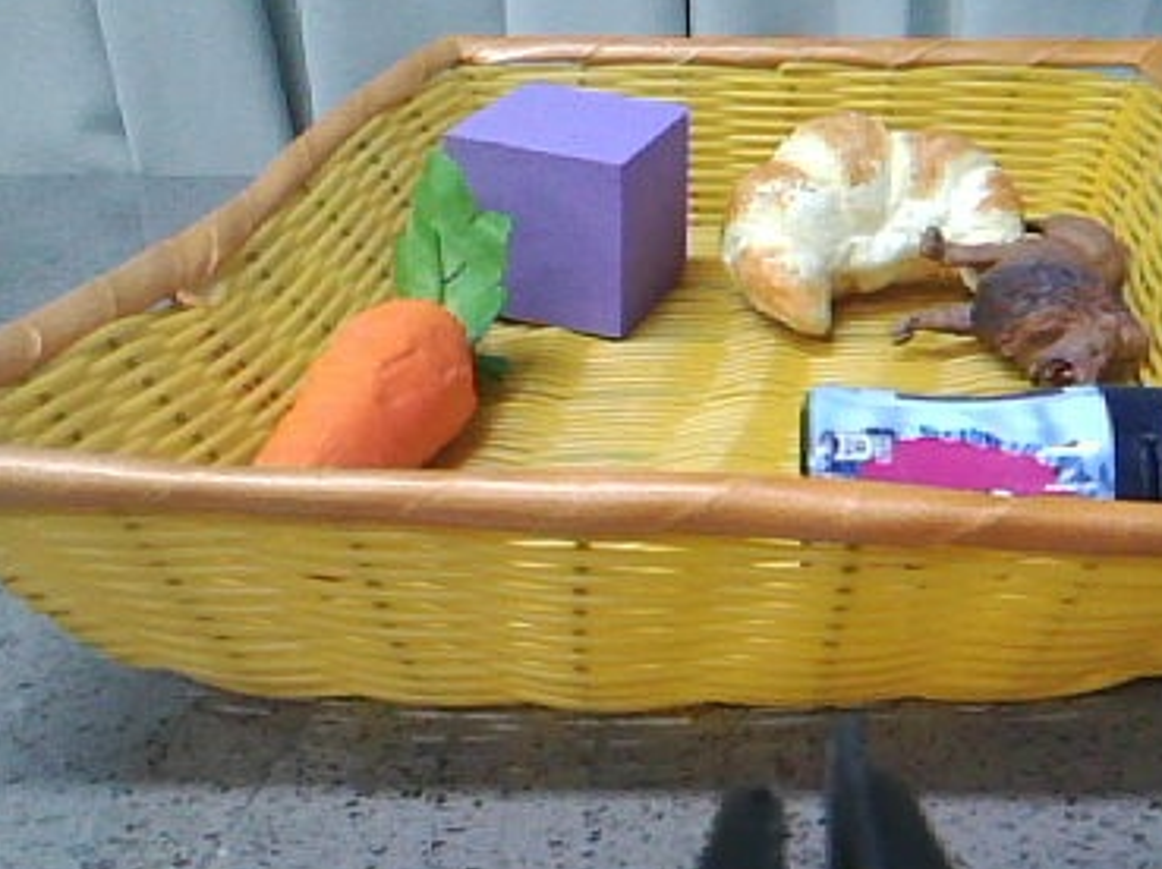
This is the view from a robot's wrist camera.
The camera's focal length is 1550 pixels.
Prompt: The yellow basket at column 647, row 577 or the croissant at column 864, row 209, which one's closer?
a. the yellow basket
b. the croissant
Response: a

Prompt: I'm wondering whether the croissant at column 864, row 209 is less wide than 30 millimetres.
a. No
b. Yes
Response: a

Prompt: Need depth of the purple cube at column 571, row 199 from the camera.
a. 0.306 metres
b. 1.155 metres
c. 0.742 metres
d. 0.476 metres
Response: d

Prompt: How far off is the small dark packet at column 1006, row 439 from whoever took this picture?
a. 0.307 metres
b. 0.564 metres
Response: a

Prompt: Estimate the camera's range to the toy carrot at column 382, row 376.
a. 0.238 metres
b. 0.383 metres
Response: b

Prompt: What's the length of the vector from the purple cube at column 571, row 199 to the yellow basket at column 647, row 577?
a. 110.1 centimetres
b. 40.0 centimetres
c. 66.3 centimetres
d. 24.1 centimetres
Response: d

